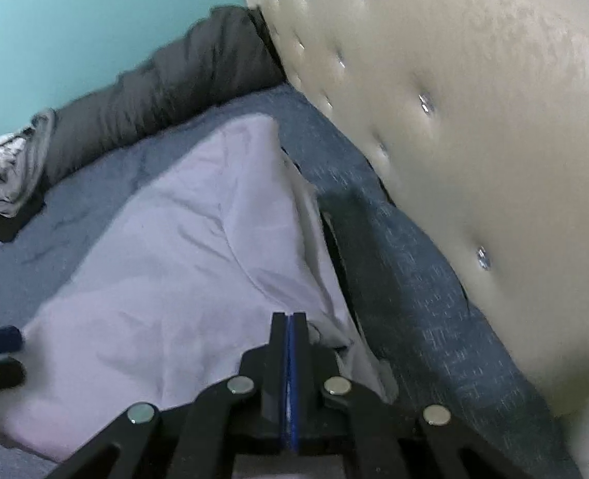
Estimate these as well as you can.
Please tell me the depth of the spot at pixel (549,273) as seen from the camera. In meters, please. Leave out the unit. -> 0.164
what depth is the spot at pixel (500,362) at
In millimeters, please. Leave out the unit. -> 192
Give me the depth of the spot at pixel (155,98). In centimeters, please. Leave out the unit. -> 71.2
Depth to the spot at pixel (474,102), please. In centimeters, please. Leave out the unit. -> 18.4
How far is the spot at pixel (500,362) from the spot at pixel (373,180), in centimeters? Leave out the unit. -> 26.5
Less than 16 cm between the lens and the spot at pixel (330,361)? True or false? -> true
